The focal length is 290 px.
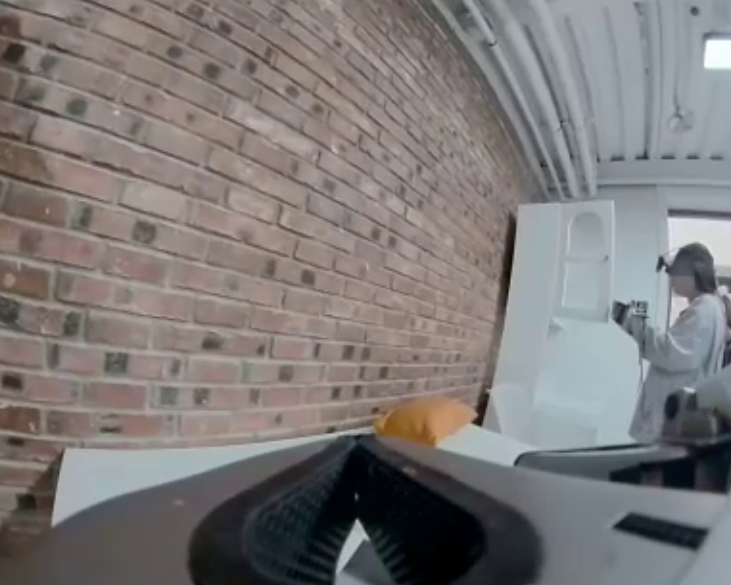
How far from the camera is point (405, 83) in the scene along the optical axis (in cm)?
89.1

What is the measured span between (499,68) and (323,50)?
1284mm

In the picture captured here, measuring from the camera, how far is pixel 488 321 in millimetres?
1549

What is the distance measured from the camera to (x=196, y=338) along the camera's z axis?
19.76 inches

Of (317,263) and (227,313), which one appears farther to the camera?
(317,263)

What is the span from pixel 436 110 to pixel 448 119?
92 mm

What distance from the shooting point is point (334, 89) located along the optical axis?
0.681 metres

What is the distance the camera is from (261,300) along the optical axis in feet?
1.961

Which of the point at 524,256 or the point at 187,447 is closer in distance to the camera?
the point at 187,447

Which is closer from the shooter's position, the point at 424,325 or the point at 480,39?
the point at 424,325

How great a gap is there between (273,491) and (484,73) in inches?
79.61

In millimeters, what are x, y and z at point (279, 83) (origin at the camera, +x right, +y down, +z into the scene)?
(-192, -484, 567)

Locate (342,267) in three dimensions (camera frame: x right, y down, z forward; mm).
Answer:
(-60, -66, 757)

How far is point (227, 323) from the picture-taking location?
54.5cm

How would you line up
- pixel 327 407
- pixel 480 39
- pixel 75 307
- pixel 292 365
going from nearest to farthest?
pixel 75 307 → pixel 292 365 → pixel 327 407 → pixel 480 39

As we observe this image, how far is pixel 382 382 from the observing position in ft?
3.023

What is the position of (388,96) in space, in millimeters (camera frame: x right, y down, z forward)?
(80, -630, 834)

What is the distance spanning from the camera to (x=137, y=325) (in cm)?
42.1

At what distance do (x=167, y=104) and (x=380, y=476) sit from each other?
63.8 centimetres

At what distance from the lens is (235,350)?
1.841 feet

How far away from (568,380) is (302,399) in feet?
7.934

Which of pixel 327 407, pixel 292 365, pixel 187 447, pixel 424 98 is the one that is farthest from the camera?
pixel 424 98

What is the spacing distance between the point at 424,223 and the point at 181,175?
31.08 inches
